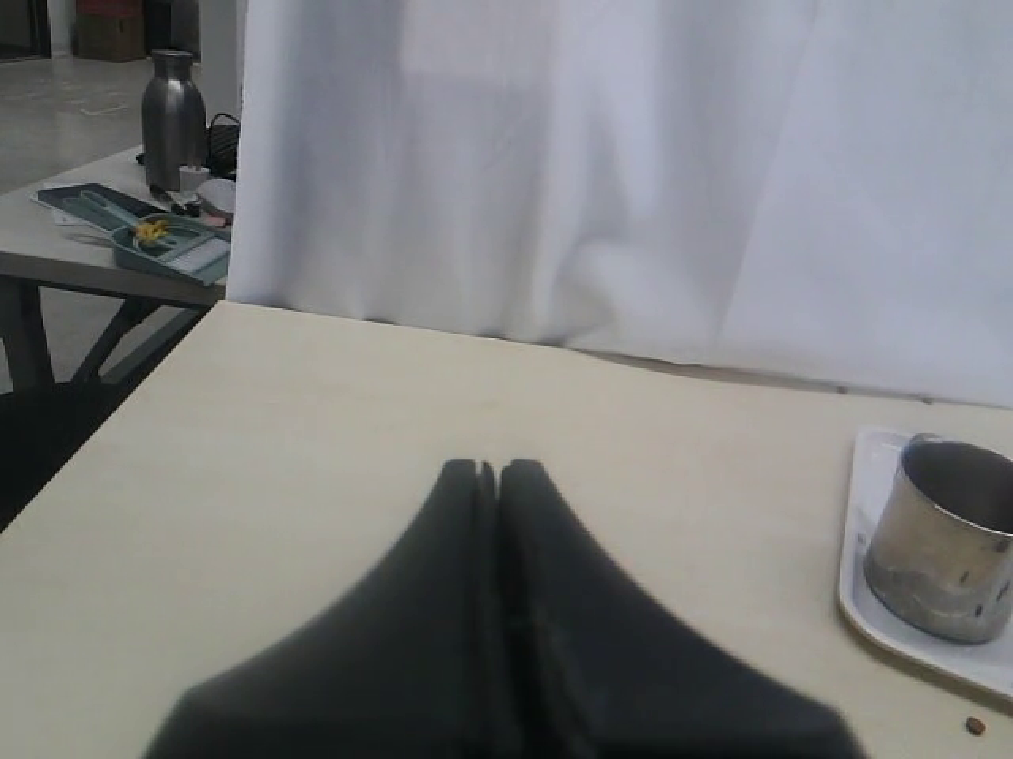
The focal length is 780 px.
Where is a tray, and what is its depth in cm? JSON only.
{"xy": [983, 664], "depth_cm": 41.4}
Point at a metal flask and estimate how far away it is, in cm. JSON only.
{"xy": [174, 119], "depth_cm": 97.7}
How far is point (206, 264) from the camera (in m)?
0.762
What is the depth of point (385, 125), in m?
0.624
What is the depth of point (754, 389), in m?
0.680
